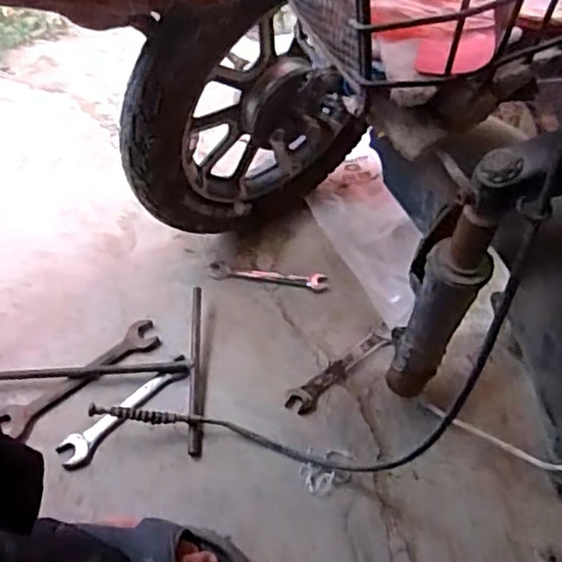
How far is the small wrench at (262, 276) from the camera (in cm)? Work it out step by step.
Edges: (210, 271), (329, 284)
Real size across the line of sight ≈ 14.2 cm
Size in the image = √((329 - 210)² + (284 - 271)²) = 120 px
Focal length ≈ 650 px
Depth = focal length × real size / size in the image = 650 × 14.2 / 120 = 76.9 cm
